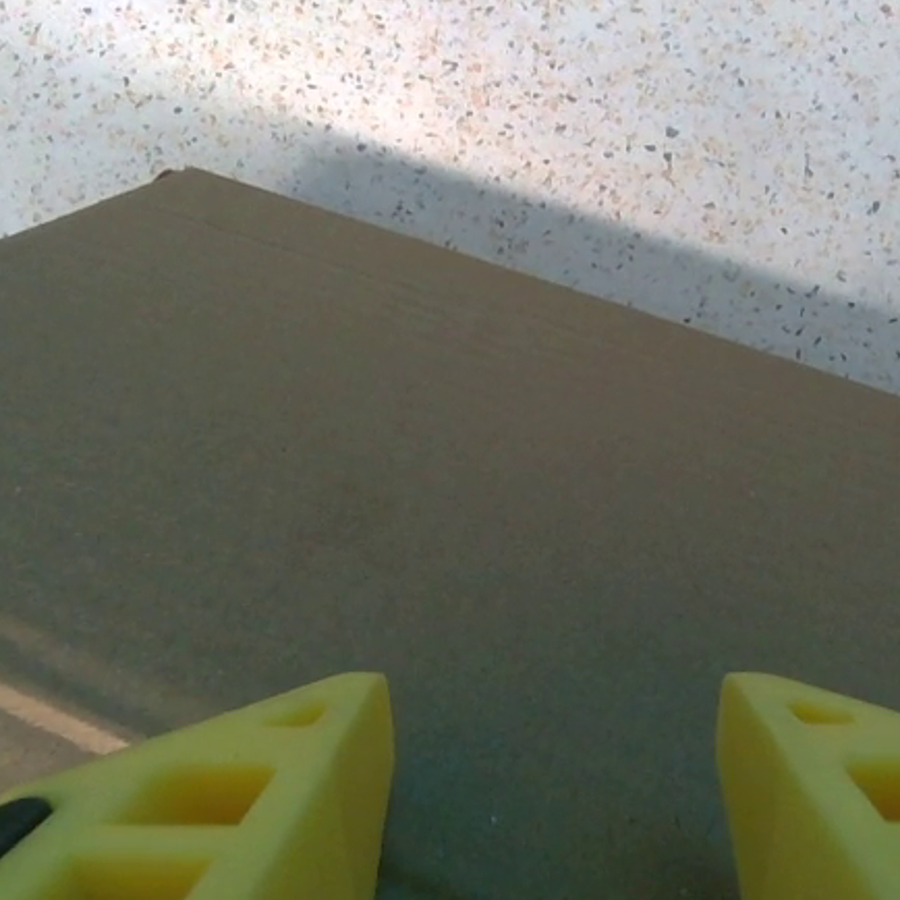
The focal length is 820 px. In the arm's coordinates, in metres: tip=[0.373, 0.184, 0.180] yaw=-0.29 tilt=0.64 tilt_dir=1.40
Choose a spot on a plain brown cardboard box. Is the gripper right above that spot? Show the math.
Plain brown cardboard box: pixel (222, 444)
Where the gripper would land: (569, 680)
Error right in the image ≈ -0.064 m
Error up in the image ≈ 0.038 m
Image right, in the arm's axes = (cos(yaw), sin(yaw)) = (cos(-0.29), sin(-0.29)) = (0.958, -0.286)
Image up, in the arm's axes = (-sin(yaw), cos(yaw)) = (0.286, 0.958)
Move = error right × image right + error up × image up = -0.064 × (0.958, -0.286) + 0.038 × (0.286, 0.958) = (-0.050, 0.055) m
New position = tip + move = (0.373, 0.184) + (-0.050, 0.055) = (0.323, 0.239) m
Length of the move = √((-0.050)² + 0.055²) = 0.074 m
Lined up (within 0.02 m)? 0.074 ≥ 0.02, so no
